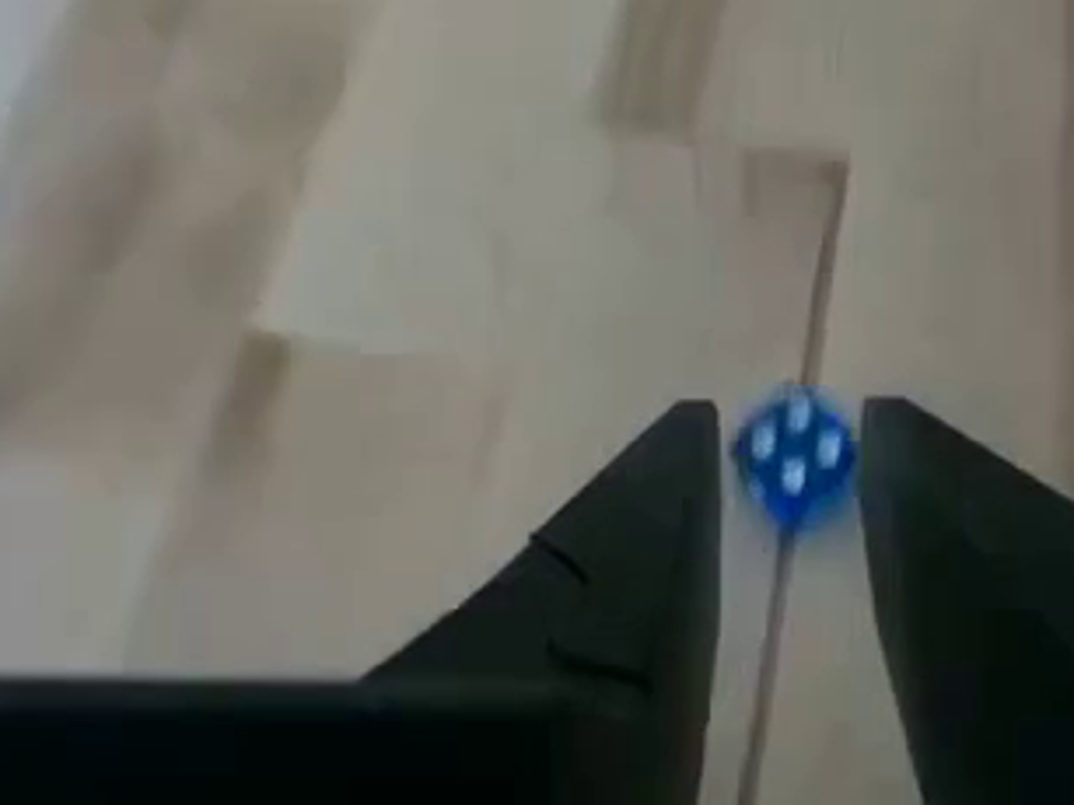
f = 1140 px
### From this photo, how wide is the small blue die at pixel x=795, y=442?
Approximately 1.6 centimeters.

### Depth of the small blue die at pixel x=795, y=442 from the viewer?
I'd say 15.5 centimeters.

